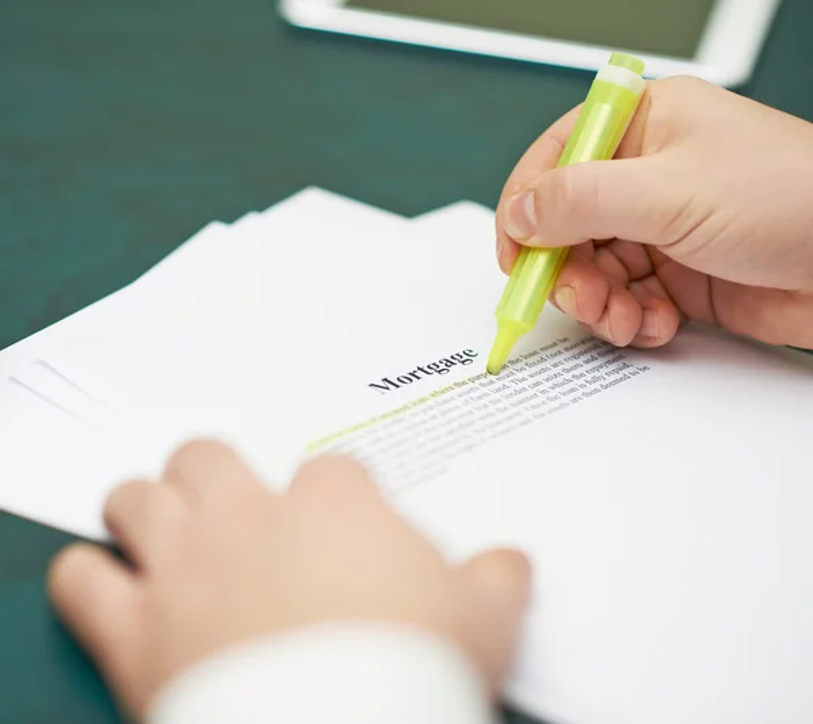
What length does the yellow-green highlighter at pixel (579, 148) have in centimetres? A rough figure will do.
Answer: approximately 11 centimetres
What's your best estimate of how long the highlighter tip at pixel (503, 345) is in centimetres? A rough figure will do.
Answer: approximately 2 centimetres
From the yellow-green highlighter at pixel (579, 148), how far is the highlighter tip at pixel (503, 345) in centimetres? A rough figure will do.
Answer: approximately 7 centimetres
